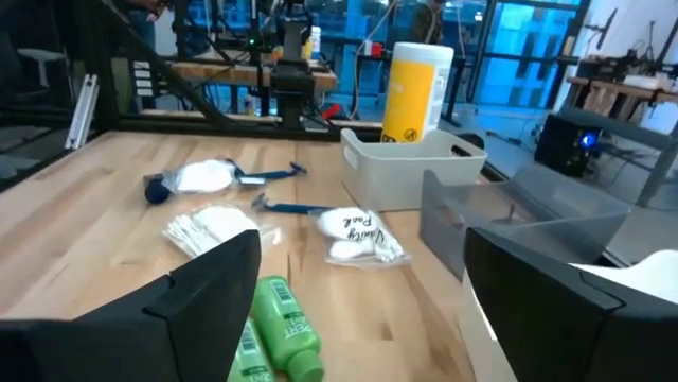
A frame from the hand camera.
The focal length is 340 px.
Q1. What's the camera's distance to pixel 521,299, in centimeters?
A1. 8.0

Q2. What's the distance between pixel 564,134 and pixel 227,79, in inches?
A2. 125.9

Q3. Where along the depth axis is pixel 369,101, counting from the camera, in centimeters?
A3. 490.6

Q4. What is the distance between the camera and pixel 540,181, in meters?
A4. 0.463

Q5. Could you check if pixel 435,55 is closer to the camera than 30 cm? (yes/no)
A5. No

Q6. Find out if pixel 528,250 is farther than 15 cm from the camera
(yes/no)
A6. No

